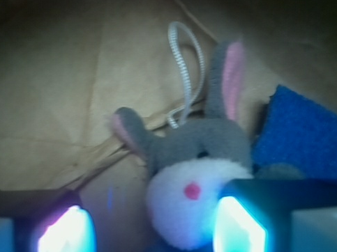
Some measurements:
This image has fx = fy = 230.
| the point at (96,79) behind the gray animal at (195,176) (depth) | 0.02 m. |
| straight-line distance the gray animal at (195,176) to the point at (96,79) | 0.06 m. |
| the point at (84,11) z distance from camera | 0.11 m. |
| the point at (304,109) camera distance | 0.09 m. |
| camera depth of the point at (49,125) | 0.09 m. |
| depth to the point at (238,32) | 0.10 m. |
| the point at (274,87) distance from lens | 0.10 m. |
